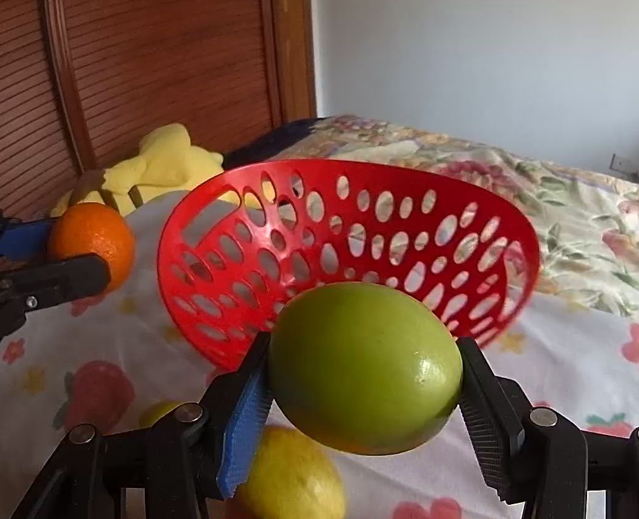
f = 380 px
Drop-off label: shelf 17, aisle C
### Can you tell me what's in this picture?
A black gripper holds a green fruit in front of a red basket on a bed, with an orange, a yellow fruit and a yellow plush toy nearby.

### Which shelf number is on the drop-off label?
The label says shelf 17.

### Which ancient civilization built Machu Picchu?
The Inca

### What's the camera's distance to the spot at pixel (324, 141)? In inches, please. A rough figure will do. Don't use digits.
Forty-seven inches

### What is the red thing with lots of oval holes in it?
It is a plastic basket.

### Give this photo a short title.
Gripper holding a green fruit

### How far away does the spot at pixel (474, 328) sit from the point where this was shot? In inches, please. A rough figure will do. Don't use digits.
Nine inches

